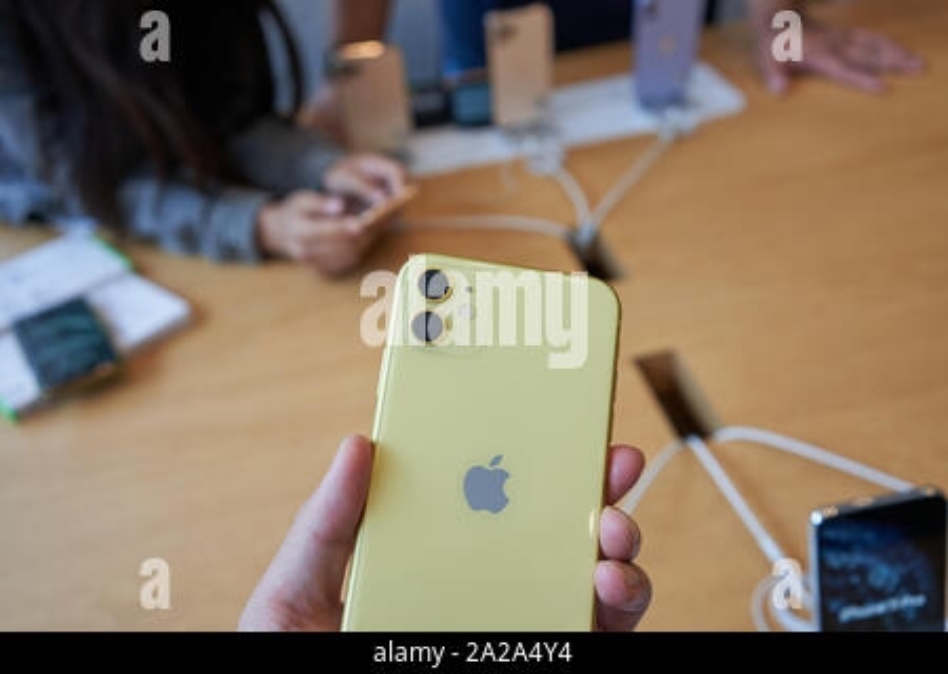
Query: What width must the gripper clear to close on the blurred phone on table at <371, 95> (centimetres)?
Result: 7.6 cm or so.
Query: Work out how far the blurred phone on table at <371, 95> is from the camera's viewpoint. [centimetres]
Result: 115.1 cm.
